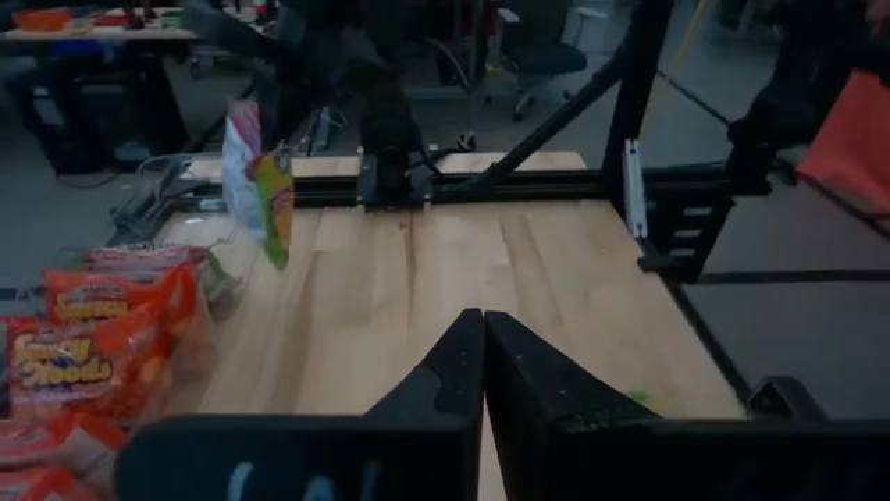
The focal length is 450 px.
Q1. Please estimate the fingertips' distance from the yellow-green packet @ x=273, y=181. Tell me briefly.
A1. The gap is 349 millimetres.

